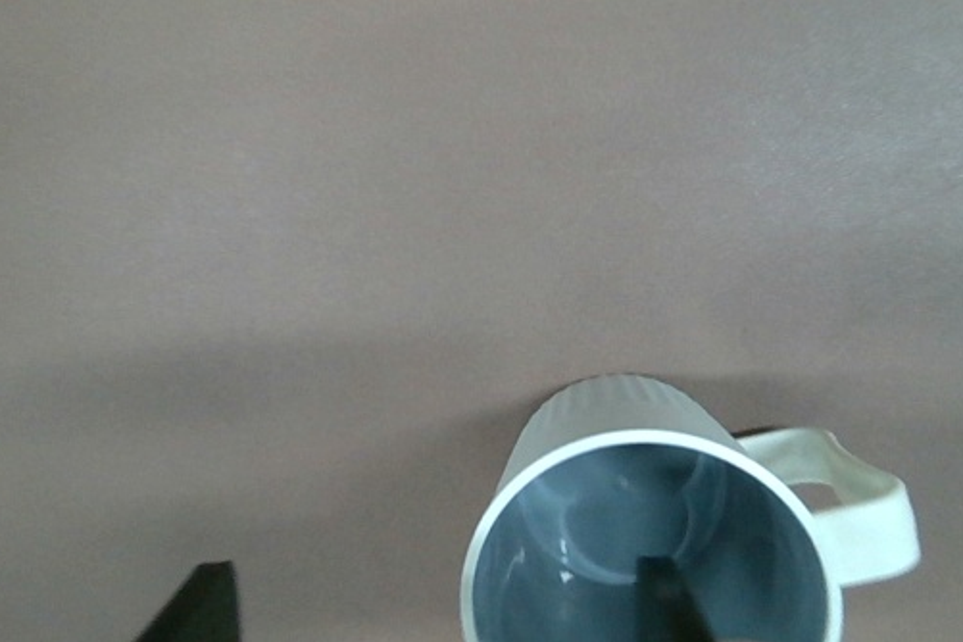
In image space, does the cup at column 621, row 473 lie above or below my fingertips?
Above

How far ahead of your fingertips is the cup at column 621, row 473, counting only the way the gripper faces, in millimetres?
79 millimetres

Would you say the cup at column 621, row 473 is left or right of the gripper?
Right

